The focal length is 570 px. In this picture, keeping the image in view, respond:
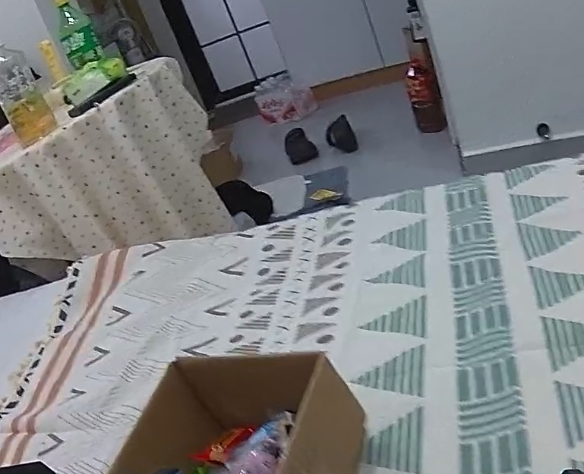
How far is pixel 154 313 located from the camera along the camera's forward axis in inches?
31.25

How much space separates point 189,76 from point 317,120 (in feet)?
4.267

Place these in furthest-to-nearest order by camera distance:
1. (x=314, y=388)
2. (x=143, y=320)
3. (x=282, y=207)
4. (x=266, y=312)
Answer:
(x=282, y=207) > (x=143, y=320) > (x=266, y=312) > (x=314, y=388)

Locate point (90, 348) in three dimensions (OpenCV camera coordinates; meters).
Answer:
(-0.296, 0.152, 0.780)

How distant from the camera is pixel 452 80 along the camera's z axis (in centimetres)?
161.7

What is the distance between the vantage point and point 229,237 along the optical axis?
2.873 ft

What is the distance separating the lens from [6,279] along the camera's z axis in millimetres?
1503

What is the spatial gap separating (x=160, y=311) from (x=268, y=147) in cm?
187.7

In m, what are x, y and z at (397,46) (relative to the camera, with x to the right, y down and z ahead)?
(0.502, -0.978, 2.730)

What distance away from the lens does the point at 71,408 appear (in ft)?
2.188

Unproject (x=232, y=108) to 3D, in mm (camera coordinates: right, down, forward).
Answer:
(-376, -805, 3457)

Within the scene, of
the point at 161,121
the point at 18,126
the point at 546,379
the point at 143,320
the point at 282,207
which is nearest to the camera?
the point at 546,379

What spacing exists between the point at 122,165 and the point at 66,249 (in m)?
0.220

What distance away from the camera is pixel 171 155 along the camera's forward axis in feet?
3.716

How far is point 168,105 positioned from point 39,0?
96.2 cm

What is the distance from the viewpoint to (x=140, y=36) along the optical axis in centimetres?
328.1

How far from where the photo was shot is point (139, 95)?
3.518 feet

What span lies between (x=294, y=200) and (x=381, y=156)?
0.369m

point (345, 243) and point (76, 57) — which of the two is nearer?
point (345, 243)

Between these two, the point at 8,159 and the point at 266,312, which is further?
the point at 8,159

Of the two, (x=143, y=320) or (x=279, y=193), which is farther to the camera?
(x=279, y=193)

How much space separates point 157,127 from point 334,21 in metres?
1.908

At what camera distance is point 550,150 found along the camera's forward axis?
62.42 inches
